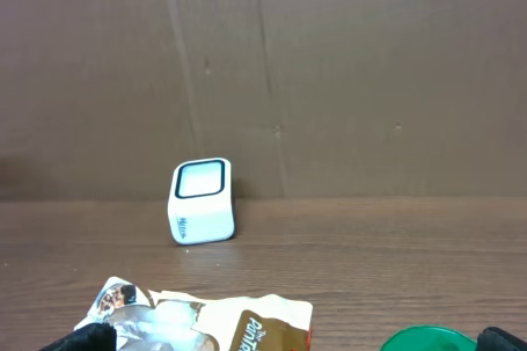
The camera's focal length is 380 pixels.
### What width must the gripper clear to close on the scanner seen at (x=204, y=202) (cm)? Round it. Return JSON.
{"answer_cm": 9}

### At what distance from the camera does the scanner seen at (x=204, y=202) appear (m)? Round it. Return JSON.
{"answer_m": 0.52}

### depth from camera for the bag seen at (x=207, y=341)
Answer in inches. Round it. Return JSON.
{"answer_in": 13}

